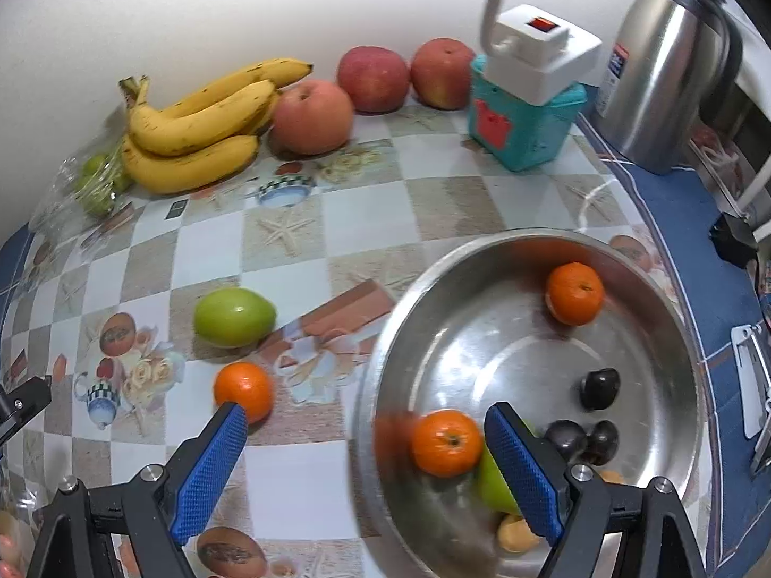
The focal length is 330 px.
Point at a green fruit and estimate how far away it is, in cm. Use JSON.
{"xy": [230, 317], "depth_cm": 18.4}
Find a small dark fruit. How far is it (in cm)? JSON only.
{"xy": [599, 387], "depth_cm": 15.5}
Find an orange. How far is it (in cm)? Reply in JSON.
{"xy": [573, 288], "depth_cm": 16.5}
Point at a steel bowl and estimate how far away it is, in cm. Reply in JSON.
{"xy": [472, 336], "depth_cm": 19.3}
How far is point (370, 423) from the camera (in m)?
0.15
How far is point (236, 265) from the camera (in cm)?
23.2
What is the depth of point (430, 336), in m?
0.19
